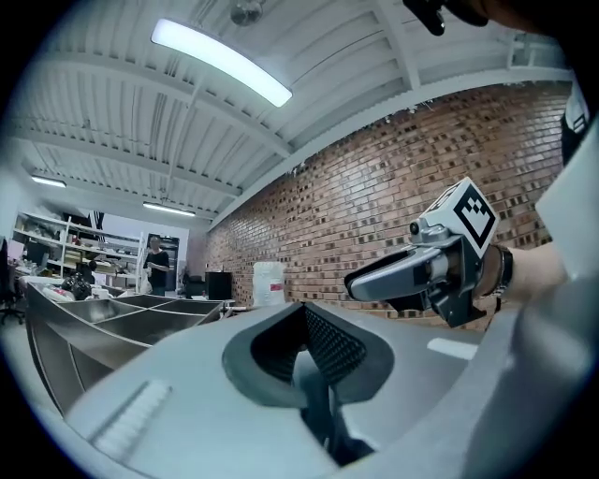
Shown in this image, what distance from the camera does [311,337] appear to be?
0.090 metres

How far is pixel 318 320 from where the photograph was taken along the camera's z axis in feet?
0.274
